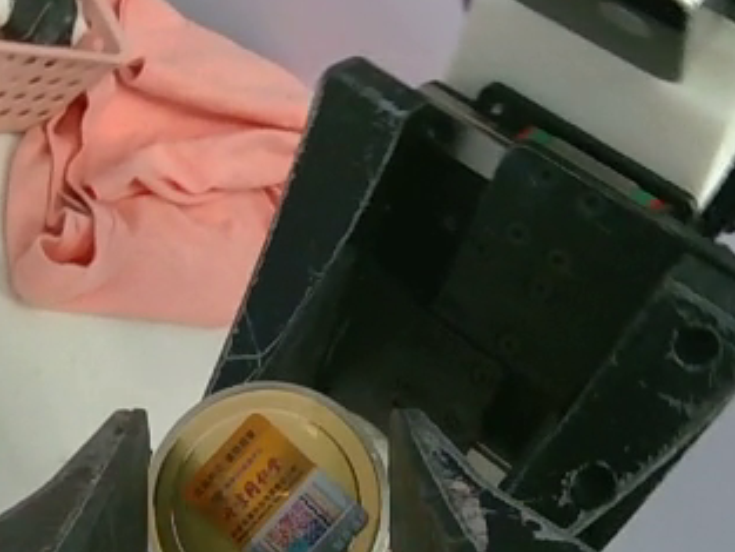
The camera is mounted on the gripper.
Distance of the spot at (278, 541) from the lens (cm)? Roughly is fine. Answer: 14 cm.
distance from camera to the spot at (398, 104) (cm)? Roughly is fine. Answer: 18 cm.
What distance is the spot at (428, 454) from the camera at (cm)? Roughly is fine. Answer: 13 cm.
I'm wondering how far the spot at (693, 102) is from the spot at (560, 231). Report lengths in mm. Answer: 33 mm.
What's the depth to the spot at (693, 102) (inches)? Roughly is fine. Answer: 7 in.
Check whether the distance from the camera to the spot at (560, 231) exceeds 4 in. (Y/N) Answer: Y.
